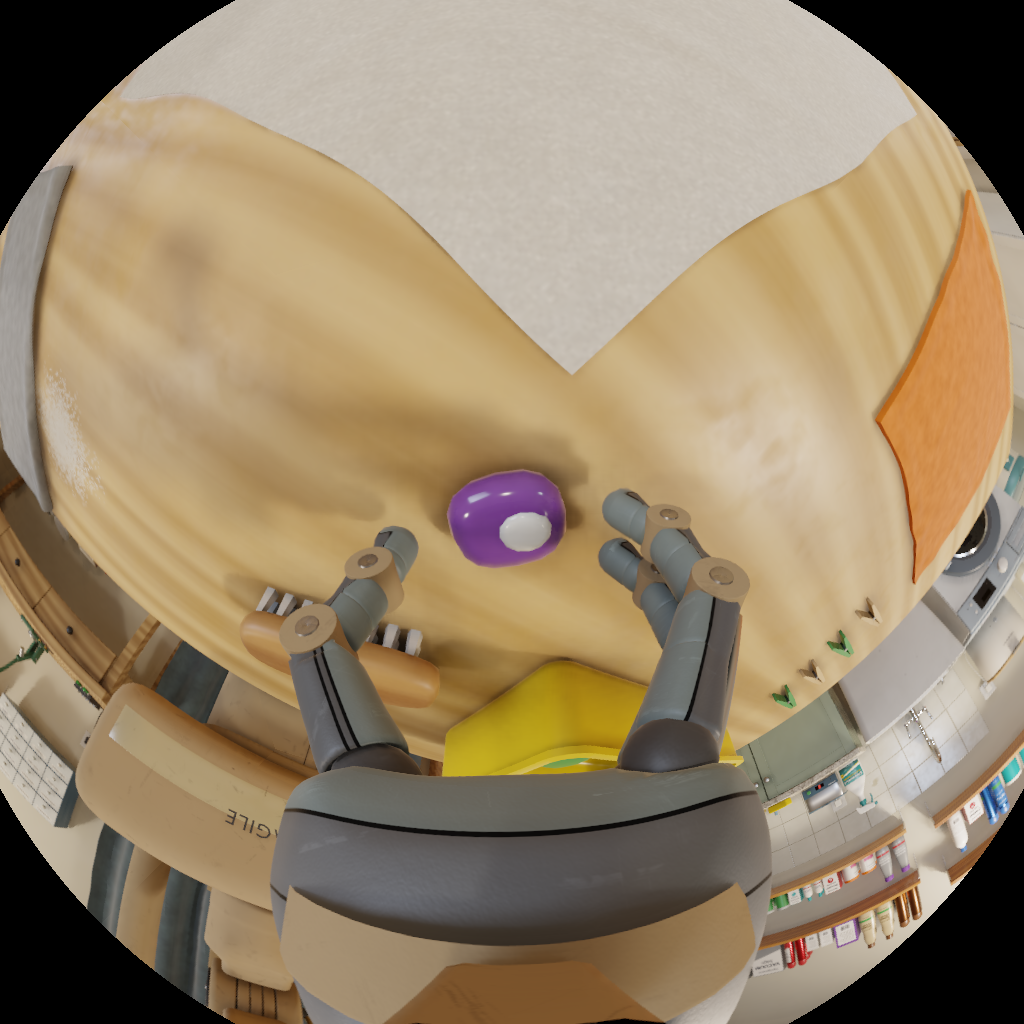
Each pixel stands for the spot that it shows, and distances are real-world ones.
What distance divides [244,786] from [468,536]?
0.896 ft

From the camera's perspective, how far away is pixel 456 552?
14.3cm

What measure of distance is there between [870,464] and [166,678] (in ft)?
6.487

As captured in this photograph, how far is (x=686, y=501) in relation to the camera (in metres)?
0.132

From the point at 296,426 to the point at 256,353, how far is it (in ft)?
0.110

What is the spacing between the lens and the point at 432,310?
95mm

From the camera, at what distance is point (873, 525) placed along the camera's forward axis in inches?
5.62

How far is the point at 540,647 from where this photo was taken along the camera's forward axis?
17.7 centimetres

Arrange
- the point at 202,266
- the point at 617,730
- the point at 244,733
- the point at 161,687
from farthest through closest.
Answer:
the point at 161,687 → the point at 244,733 → the point at 617,730 → the point at 202,266

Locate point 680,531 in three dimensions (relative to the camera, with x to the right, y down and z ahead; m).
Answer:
(0.045, 0.005, 0.086)

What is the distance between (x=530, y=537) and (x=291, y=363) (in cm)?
10.5

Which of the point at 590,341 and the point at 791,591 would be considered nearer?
the point at 590,341

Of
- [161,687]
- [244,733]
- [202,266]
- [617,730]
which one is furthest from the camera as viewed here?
[161,687]

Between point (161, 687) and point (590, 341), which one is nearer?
point (590, 341)

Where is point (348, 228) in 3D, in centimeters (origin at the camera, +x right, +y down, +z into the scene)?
(-5.2, -9.1, 7.8)

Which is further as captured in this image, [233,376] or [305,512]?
[305,512]

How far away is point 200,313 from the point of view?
8.4 cm

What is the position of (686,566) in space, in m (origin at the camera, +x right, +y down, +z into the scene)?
(0.041, 0.013, 0.076)

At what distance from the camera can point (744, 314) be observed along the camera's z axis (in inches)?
3.62

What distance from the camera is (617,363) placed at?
104 mm

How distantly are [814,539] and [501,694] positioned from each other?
0.212 metres

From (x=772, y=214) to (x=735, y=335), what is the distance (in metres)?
0.056

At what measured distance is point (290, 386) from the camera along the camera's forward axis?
0.104 m
